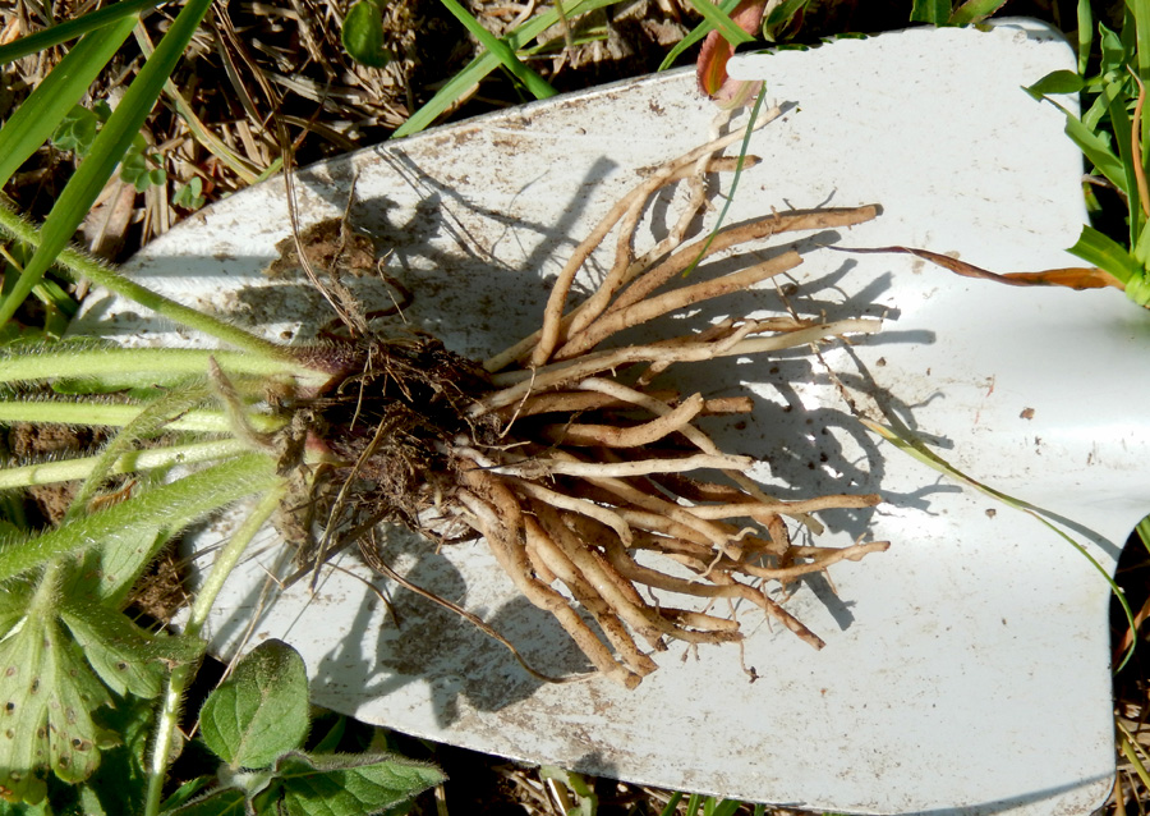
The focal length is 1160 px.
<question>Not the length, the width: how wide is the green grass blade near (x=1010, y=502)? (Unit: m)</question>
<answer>Probably around 0.001 meters.</answer>
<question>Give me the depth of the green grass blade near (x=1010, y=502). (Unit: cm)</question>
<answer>Close to 13.1 centimeters.</answer>
